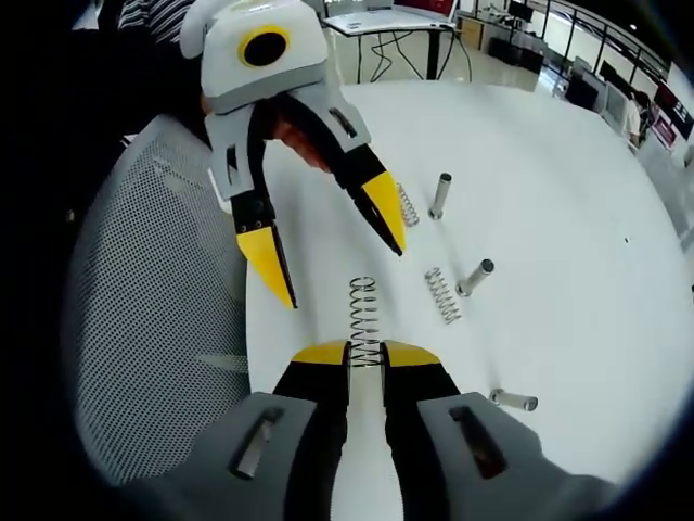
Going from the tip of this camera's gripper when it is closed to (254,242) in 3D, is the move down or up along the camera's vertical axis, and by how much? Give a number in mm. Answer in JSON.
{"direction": "up", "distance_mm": 66}

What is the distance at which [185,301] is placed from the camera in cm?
17.3

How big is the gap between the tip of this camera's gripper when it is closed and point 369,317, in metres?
0.072

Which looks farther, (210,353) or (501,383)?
(210,353)

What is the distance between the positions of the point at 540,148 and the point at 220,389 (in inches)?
24.57

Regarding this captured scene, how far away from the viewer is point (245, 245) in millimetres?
112

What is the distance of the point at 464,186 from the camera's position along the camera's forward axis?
0.881ft

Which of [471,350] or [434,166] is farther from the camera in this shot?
[434,166]

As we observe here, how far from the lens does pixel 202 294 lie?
7.60 inches

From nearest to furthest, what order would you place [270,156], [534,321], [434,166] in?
[534,321]
[434,166]
[270,156]

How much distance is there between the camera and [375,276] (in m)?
0.217

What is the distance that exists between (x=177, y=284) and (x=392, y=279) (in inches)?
8.26

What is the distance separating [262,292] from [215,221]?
10.4 centimetres

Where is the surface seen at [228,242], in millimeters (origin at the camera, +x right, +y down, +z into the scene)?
(-153, -9, 244)

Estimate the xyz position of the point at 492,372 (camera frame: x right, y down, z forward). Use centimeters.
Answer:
(12.1, 10.9, 15.7)

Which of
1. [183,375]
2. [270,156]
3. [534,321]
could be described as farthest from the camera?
[270,156]

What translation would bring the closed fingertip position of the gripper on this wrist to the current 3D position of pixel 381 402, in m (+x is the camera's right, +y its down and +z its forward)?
(0.016, 0.062, 0.032)

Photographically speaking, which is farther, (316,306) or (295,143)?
(316,306)

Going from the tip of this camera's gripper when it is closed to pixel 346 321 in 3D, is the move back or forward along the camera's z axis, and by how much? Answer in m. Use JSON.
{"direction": "forward", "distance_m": 0.071}

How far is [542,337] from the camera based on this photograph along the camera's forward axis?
0.538ft

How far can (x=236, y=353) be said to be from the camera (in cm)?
20.7

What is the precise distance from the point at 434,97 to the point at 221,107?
459 millimetres

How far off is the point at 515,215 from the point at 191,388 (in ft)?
1.335

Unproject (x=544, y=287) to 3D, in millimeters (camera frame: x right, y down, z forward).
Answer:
(209, 41, 190)

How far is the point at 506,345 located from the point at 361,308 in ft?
0.475

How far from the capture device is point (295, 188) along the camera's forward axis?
0.286 metres

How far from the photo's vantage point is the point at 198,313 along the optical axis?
0.183m
